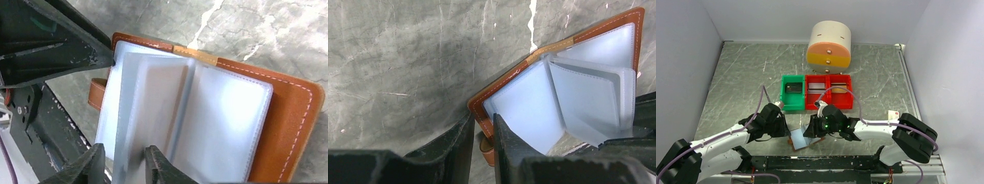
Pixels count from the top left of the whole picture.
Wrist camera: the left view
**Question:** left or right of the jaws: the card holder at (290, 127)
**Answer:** Looks like right.

